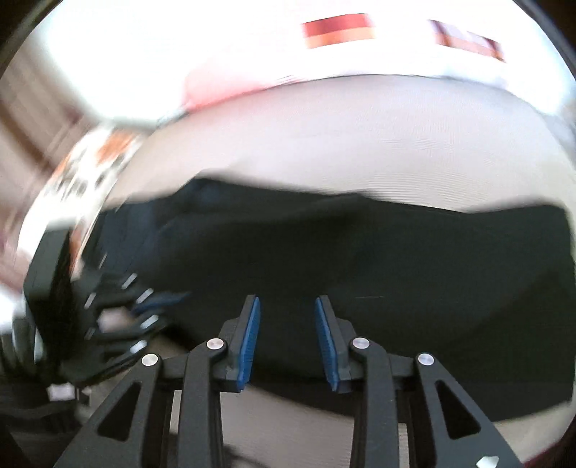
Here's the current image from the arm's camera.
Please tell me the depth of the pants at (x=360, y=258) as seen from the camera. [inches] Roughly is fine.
7in
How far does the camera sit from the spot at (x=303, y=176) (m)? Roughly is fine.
0.26m
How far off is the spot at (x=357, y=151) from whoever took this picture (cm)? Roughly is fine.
25cm
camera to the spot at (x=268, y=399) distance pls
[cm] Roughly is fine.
15cm
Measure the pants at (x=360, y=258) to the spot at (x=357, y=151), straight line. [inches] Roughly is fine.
6in
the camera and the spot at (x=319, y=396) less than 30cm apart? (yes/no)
Yes
